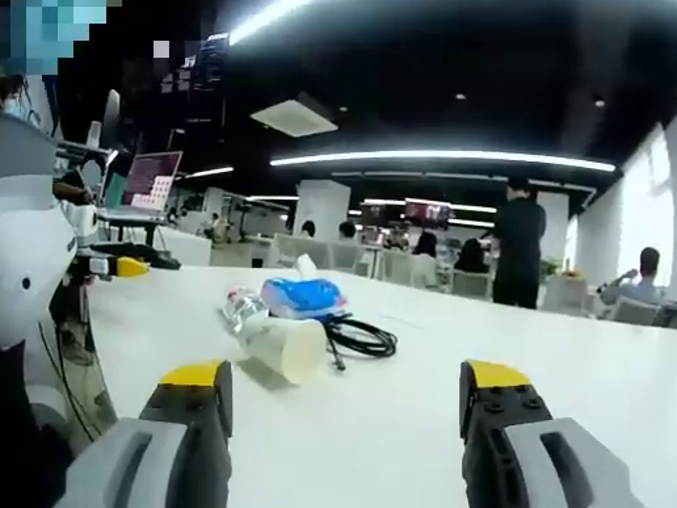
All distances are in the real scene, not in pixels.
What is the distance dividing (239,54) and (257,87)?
0.75 meters

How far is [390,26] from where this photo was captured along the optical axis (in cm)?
195.7

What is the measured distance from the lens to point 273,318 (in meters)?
0.32

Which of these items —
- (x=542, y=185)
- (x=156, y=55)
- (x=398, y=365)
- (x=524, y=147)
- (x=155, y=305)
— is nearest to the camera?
(x=398, y=365)

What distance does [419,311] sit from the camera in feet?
2.40

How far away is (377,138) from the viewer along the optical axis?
440.0 centimetres

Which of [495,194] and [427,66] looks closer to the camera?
[427,66]

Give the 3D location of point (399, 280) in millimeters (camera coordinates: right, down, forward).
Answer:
(693, 301, 3099)

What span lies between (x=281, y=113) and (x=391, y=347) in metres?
3.80

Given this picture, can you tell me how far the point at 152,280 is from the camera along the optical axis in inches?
22.80

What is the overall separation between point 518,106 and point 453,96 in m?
0.92

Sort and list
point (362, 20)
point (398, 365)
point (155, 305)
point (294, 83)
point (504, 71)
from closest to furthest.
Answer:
point (398, 365)
point (155, 305)
point (362, 20)
point (504, 71)
point (294, 83)

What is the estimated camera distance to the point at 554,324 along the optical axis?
64.7 cm

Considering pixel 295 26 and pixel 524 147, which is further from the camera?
pixel 524 147

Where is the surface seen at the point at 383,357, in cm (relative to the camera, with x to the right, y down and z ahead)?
(6.7, 15.5, 39.1)

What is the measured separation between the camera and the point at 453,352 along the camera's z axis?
43.3 cm

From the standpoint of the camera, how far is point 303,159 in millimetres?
4892

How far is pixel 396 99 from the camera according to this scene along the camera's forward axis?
3229 mm

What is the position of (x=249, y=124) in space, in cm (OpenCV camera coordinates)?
(-155.9, -226.0, 430.9)

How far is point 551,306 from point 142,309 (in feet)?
10.64

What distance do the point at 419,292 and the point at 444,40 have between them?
2510 millimetres

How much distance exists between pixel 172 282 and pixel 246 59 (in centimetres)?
317.7
